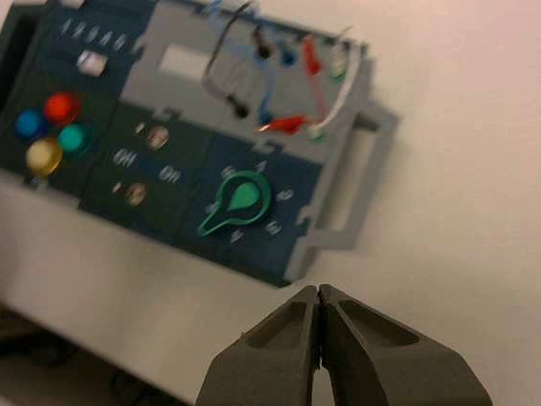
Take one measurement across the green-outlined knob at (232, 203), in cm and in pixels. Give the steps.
True size ~ 3.9 cm
Endpoints: (226, 179), (238, 225)
Size in the image = sqrt((238 - 226)**2 + (225 - 179)**2) = 48 px
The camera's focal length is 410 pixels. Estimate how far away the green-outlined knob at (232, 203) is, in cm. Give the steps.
Depth = focal length * true size / size in the image = 410 * 3.9 / 48 = 33.3 cm
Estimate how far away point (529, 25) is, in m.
0.409
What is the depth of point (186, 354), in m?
0.428
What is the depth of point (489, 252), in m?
0.394
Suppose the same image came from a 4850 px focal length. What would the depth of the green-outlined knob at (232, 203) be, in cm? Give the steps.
Depth = focal length * true size / size in the image = 4850 * 3.9 / 48 = 394.1 cm
